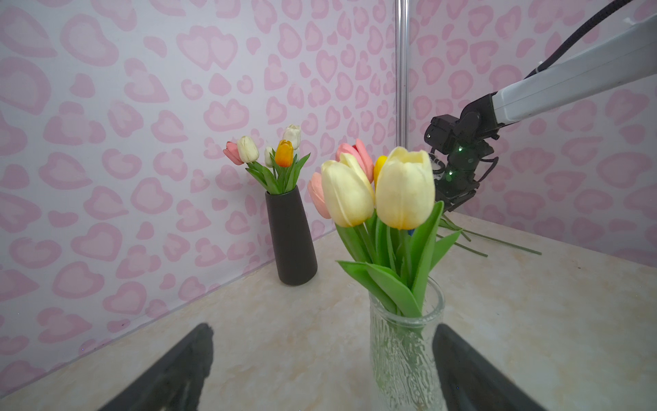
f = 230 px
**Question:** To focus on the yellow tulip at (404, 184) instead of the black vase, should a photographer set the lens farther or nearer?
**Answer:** Nearer

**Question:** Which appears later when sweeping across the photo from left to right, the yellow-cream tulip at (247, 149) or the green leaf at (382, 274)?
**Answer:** The green leaf

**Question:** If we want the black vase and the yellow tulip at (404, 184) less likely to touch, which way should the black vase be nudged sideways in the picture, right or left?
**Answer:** Left

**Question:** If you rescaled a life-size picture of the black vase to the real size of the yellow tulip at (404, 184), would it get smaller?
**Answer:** Yes

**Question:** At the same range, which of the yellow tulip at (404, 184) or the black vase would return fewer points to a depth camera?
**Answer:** The yellow tulip

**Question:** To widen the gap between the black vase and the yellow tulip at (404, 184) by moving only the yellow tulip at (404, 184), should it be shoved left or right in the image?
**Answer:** Right

